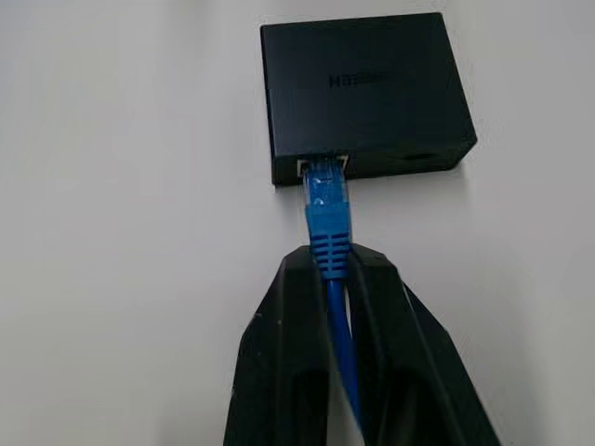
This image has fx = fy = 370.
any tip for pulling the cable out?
press the latch, pull straight out

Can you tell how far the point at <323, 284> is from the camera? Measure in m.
0.091

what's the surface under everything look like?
plain, pale, whitish surface

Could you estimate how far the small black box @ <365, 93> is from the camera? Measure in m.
0.096

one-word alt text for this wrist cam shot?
Connector

